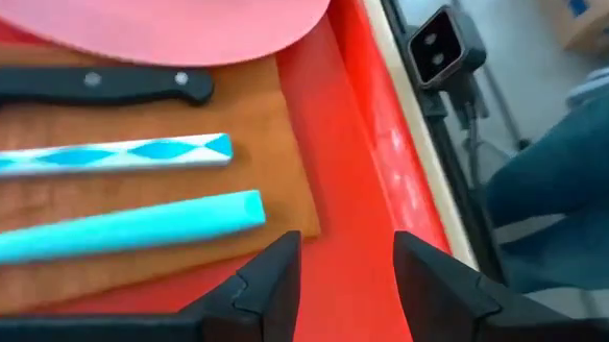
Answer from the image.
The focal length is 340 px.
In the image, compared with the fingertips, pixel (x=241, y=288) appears lower.
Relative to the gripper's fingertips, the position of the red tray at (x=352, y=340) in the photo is lower.
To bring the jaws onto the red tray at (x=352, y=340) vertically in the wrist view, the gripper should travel 8.4 cm down.
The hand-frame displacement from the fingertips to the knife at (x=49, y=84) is 13.3 cm to the left, 4.9 cm up and 6.1 cm forward.
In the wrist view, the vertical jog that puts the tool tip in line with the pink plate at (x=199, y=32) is 7.5 cm up.
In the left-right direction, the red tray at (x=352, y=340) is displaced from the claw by 0.7 cm to the right.
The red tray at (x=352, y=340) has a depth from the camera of 18.3 cm.
